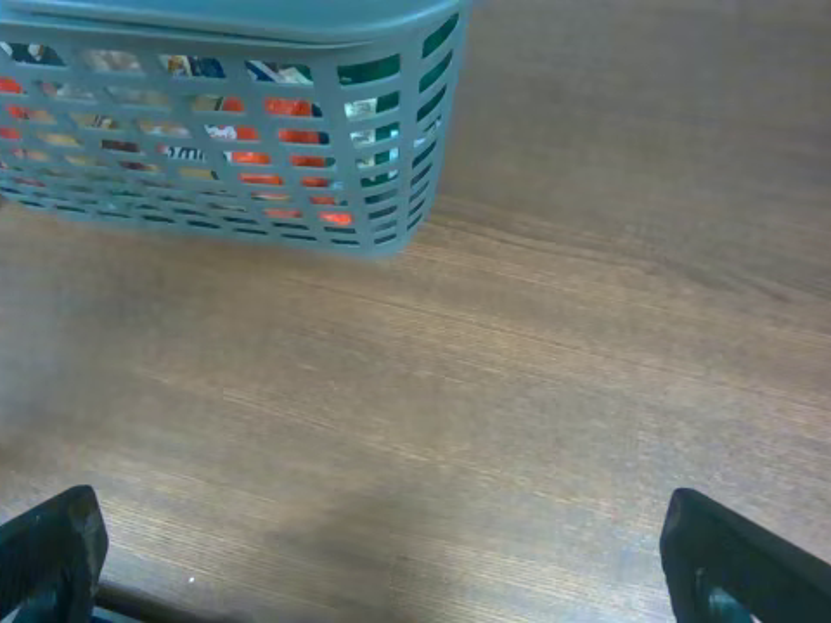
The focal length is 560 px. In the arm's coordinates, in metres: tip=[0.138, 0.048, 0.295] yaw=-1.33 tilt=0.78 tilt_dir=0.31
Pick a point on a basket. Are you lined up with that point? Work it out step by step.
Basket: at (234, 120)
Spot straight below the gripper: (416, 512)
Gap right in the picture ≈ -0.078 m
Gap up in the picture ≈ 0.169 m
Picture right, in the arm's axes = (cos(yaw), sin(yaw)) = (cos(-1.33), sin(-1.33)) = (0.238, -0.971)
Picture up, in the arm's axes = (-sin(yaw), cos(yaw)) = (0.971, 0.238)
Move = gap right * picture right + gap up * picture up = -0.078 * (0.238, -0.971) + 0.169 * (0.971, 0.238) = (0.146, 0.116) m
Target = tip + move = (0.138, 0.048) + (0.146, 0.116) = (0.284, 0.164) m
Length of the move = sqrt(0.146^2 + 0.116^2) = 0.186 m
Lined up (within 0.02 m)? 0.186 >= 0.02, so no
